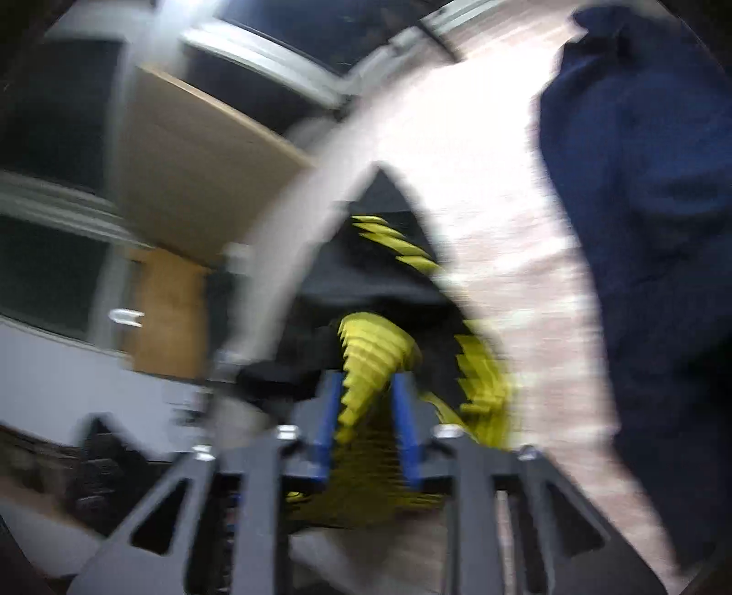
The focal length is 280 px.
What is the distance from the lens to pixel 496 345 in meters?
0.179

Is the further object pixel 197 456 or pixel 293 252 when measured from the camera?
pixel 293 252

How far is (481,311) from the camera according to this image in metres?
0.193

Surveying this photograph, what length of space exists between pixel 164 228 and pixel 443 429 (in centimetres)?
84.2

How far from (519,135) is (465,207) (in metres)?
0.088

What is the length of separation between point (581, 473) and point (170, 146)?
0.705 meters

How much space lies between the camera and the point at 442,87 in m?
0.268

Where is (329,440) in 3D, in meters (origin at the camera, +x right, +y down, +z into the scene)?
(-0.011, 0.041, 0.079)

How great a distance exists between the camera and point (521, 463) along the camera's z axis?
0.063m

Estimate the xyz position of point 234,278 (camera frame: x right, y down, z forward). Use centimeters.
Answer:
(-29.5, -6.4, 58.9)

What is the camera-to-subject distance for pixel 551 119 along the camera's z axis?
0.158 meters

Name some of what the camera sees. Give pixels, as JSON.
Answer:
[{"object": "black shorts", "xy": [380, 270]}]

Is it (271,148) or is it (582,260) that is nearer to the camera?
(582,260)

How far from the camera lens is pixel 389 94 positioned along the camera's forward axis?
0.354 metres

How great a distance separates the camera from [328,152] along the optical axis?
17.83 inches

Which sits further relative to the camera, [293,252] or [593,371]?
[293,252]

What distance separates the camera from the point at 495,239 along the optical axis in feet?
0.639

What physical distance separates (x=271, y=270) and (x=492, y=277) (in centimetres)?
42.0
